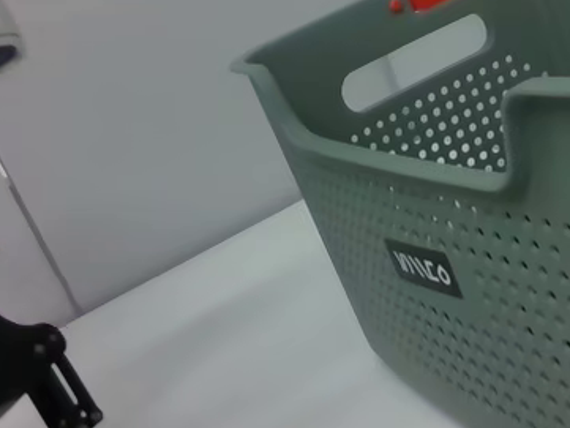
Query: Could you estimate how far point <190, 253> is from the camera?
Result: ~91.1 cm
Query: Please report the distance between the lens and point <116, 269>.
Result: ~89.4 cm
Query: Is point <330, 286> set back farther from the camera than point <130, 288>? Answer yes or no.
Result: no
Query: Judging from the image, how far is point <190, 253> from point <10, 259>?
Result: ~15.5 cm
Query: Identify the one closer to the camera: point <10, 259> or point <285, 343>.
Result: point <285, 343>
